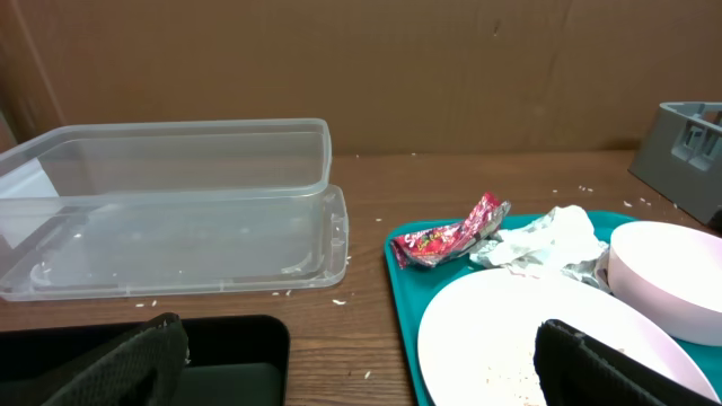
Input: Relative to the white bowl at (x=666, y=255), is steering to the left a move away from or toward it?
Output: away from
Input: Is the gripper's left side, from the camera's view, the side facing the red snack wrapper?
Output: no
